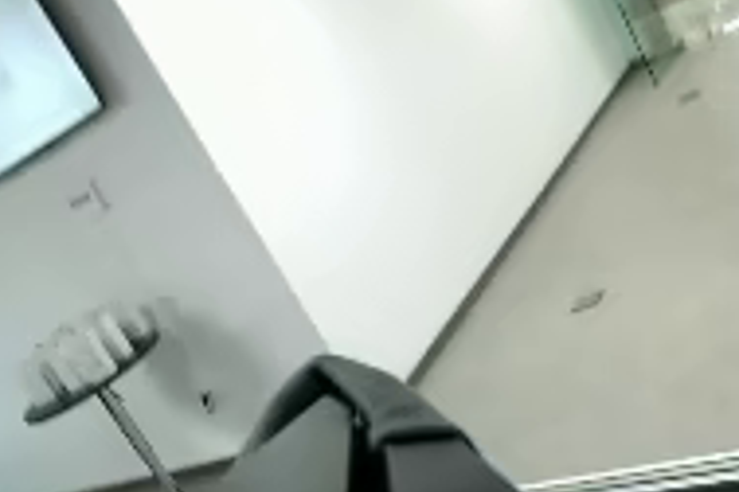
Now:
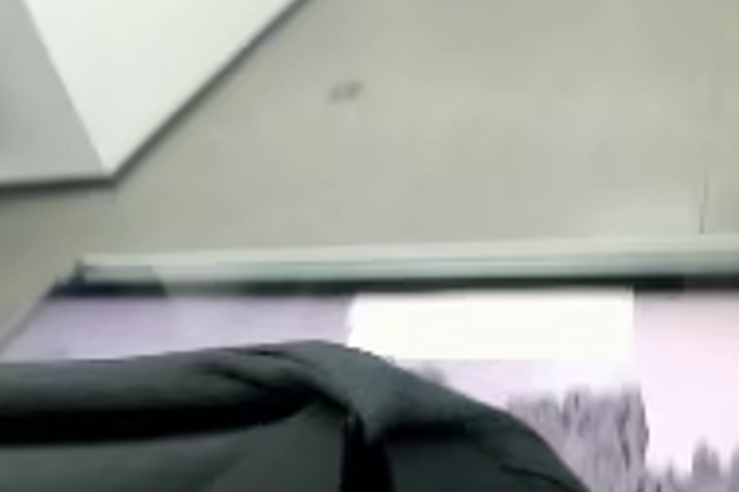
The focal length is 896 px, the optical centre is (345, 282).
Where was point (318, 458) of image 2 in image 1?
on the gripper
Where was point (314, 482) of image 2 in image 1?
on the gripper
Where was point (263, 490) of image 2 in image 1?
on the gripper
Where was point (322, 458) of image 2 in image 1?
on the gripper
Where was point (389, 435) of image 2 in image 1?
on the gripper
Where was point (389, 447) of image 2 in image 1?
on the gripper
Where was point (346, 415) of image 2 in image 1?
on the gripper
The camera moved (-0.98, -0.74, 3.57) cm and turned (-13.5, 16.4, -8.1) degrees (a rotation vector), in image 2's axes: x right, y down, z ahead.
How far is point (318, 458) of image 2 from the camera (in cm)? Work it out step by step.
Match in image 1: it moves with the camera, so can't triangulate
Depth ≈ 12.5 cm
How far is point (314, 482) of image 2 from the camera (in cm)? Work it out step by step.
Match in image 1: it moves with the camera, so can't triangulate
Depth ≈ 11.8 cm
